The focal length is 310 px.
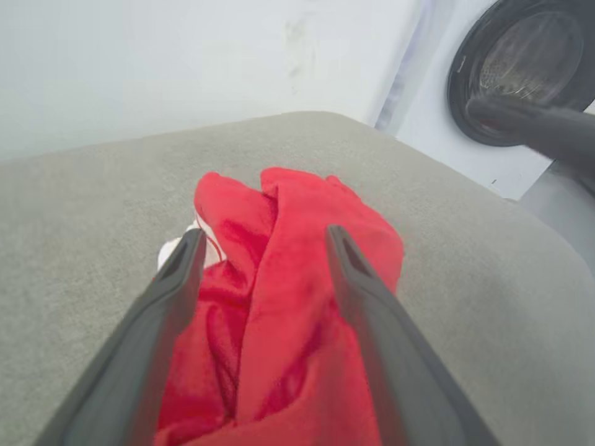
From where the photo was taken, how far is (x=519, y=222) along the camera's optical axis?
0.397 m

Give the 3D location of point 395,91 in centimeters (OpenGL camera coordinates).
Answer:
(32.9, 44.5, -102.7)

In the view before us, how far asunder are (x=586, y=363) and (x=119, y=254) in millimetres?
385

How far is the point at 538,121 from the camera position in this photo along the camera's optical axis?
0.438 feet

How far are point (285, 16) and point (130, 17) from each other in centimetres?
31.2

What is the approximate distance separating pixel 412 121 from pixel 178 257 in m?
1.065

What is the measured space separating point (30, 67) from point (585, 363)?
685 millimetres

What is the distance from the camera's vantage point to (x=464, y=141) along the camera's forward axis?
1.056 m

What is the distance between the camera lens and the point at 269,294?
0.128 meters

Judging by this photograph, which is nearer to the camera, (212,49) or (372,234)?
(372,234)

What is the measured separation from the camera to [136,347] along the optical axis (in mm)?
62

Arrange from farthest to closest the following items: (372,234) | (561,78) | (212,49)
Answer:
(561,78), (212,49), (372,234)

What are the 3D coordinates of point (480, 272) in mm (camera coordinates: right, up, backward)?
(176, -48, -302)

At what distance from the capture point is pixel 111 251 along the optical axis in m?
0.206

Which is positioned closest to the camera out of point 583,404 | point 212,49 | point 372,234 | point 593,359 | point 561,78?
point 372,234

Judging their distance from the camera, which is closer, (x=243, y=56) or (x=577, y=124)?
(x=577, y=124)

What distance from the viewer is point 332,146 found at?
439 millimetres

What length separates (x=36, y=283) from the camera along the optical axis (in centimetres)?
17.5

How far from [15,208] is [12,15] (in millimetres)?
290

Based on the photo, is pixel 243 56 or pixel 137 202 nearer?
pixel 137 202

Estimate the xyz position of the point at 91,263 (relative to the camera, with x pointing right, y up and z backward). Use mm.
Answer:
(-139, -28, -196)

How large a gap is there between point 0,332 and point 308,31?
0.731 meters

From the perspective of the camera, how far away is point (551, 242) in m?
0.381
